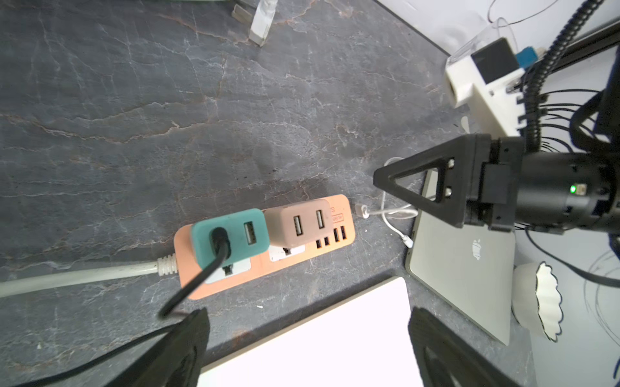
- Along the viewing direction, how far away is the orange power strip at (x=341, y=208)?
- 19.0 centimetres
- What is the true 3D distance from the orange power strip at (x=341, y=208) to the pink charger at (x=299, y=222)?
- 5.6 centimetres
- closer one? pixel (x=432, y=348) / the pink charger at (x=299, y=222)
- Pixel (x=432, y=348)
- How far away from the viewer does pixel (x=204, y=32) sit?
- 20.1 centimetres
